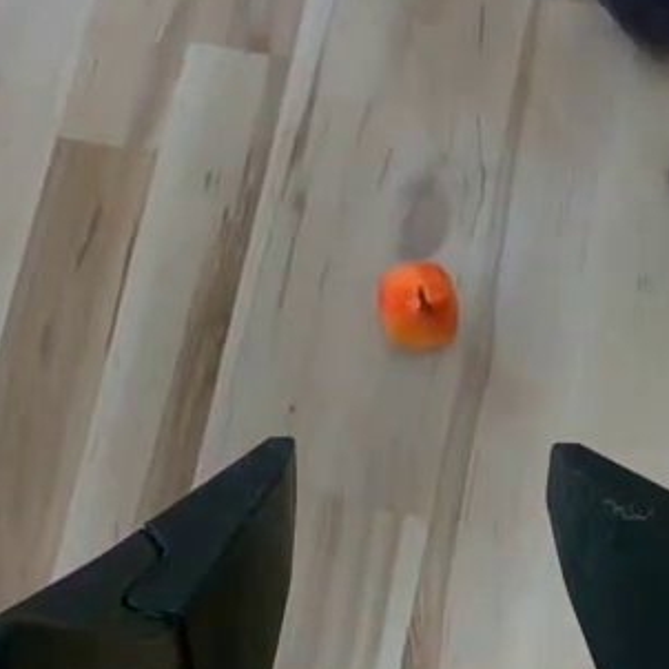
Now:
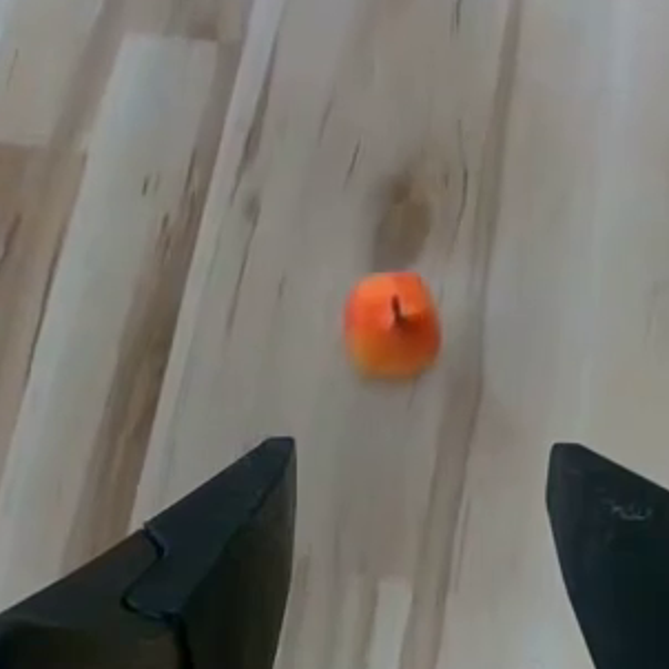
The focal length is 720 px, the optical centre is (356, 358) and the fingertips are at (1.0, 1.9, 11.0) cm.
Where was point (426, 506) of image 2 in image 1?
[442, 458]
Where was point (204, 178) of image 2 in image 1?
[258, 176]
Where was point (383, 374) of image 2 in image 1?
[409, 350]
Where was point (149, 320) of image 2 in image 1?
[212, 298]
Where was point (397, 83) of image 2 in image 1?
[426, 93]
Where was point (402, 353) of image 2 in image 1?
[425, 332]
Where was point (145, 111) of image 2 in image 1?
[207, 116]
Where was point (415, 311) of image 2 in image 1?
[437, 298]
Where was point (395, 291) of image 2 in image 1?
[420, 280]
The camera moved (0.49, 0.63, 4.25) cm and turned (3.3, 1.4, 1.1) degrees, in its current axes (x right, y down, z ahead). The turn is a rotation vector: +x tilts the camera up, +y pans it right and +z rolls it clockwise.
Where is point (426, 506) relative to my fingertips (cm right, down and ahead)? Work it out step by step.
Same point in image 1: (442, 458)
Lens distortion: small
Without the rotation = (442, 458) rotated by (-3.3, -1.4, -1.1) degrees = (427, 499)
Shift in y = 499 - 506 = -7 px, too small to triangulate
Depth by eye ≈ 21.7 cm
Right of the camera = (x - centre x) × depth / focal length = (426 - 356) × 21.7 / 720 = 2.1 cm
Down from the camera = (y - centre y) × depth / focal length = (506 - 358) × 21.7 / 720 = 4.5 cm
Offset = (right, down, depth) - fingertips = (2.1, 4.5, 21.7) - (1.0, 1.9, 11.0) = (1.1, 2.6, 10.7) cm
Would closing now pinch that exact spot? no
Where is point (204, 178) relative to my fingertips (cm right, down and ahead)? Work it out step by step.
Same point in image 1: (258, 176)
Lens distortion: small
Without the rotation = (258, 176) rotated by (-3.3, -1.4, -1.1) degrees = (238, 221)
Shift in y = 221 - 178 = 43 px
Pixels from centre = 221 - 358 = -137 px
Depth = (focal length × move down - pixels from centre × move ahead) / shift = (720 × 0.63 - (-137) × 4.25) / 43 = (453.6 - (-582.25)) / 43 = 1035.85 / 43 = 24.1 cm
Right of the camera = (x - centre x) × depth / focal length = (204 - 356) × 24.1 / 720 = -5.1 cm
Down from the camera = (y - centre y) × depth / focal length = (178 - 358) × 24.1 / 720 = -6.0 cm
Offset = (right, down, depth) - fingertips = (-5.1, -6.0, 24.1) - (1.0, 1.9, 11.0) = (-6.1, -7.9, 13.1) cm
Would closing now pinch that exact spot? no
